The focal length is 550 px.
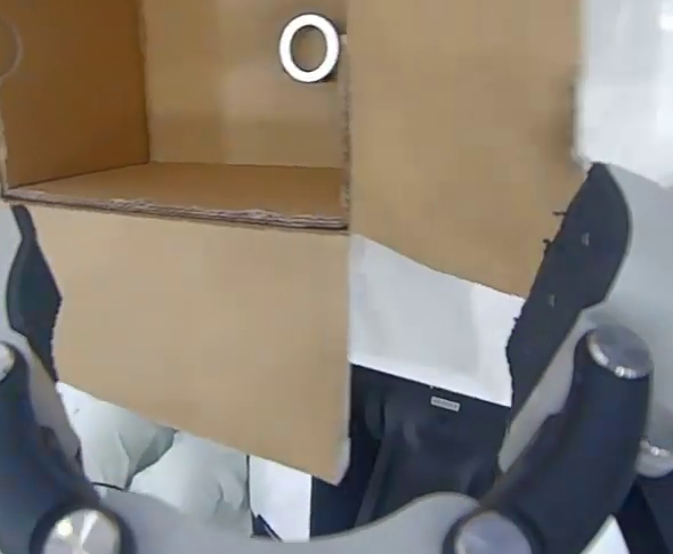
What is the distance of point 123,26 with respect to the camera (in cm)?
46.5

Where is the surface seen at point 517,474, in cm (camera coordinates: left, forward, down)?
(-2.2, 7.2, 2.4)

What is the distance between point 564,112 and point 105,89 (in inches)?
17.24

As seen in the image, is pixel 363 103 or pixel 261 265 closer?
pixel 363 103

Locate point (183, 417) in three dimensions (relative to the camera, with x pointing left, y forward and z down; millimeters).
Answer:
(92, 327, 81)

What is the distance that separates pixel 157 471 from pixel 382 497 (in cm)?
36.8

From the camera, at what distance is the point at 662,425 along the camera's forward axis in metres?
0.081

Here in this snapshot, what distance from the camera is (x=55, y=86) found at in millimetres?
421

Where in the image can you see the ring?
(309, 46)

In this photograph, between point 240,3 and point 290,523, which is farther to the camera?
point 290,523

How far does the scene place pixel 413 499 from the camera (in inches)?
32.02

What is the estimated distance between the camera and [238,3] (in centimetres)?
41.8

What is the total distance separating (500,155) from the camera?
17.1 cm

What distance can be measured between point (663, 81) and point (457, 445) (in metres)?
0.610

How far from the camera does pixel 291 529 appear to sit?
36.67 inches

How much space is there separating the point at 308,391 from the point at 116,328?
5.48 inches

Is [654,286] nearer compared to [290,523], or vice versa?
[654,286]

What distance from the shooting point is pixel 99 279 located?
344 millimetres
